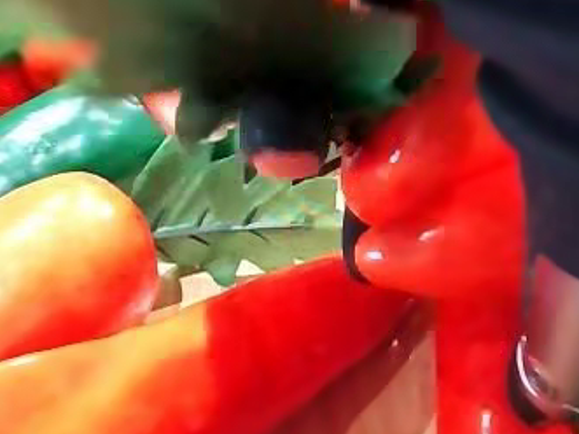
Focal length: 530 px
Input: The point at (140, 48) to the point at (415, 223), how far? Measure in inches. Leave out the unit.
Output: 2.4
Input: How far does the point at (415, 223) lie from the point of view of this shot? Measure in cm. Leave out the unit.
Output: 10.7
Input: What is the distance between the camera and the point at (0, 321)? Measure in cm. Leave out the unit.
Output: 13.4
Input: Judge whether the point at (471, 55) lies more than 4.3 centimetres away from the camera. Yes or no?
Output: yes
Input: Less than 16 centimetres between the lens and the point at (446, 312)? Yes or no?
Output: yes
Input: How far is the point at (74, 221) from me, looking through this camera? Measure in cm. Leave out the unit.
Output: 14.6
